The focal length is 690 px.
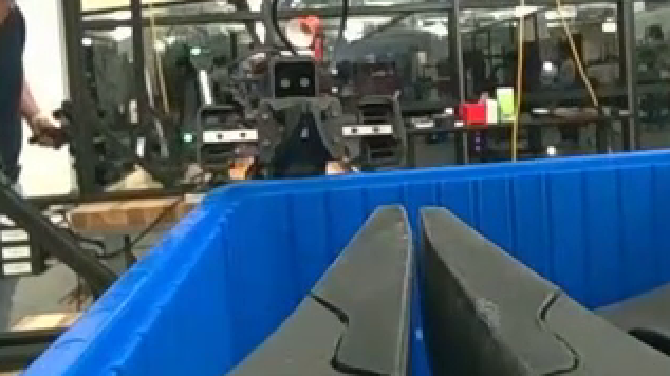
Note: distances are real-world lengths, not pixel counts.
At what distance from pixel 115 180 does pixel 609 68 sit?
3.942m

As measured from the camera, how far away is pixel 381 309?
73mm

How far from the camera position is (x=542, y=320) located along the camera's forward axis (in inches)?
2.75

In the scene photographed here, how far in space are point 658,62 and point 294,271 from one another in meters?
5.155

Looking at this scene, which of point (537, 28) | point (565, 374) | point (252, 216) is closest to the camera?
point (565, 374)

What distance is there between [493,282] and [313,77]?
580 millimetres

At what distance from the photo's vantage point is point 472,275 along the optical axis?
0.267 feet

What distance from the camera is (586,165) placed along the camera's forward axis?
1.925 ft

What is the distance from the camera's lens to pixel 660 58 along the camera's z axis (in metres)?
4.999

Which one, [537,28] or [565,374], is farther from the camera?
[537,28]

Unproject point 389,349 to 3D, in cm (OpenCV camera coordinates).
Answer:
(0.5, 1.5, 6.5)

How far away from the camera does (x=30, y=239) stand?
2.884ft

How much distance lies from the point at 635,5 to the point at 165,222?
14.279 feet

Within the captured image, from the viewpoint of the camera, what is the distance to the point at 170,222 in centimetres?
184.5

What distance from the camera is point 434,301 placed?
3.69 inches

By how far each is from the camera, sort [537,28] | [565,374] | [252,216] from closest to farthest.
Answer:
[565,374]
[252,216]
[537,28]

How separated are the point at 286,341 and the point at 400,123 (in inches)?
22.81

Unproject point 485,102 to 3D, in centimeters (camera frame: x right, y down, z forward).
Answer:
(99.3, -56.9, 449.7)

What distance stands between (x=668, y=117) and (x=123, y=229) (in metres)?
4.494

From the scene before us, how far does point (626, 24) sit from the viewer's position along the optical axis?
16.139 ft

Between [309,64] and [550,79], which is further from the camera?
[550,79]

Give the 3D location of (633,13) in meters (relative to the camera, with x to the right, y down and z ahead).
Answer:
(2.214, -1.291, 4.919)

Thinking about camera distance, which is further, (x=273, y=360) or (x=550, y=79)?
(x=550, y=79)
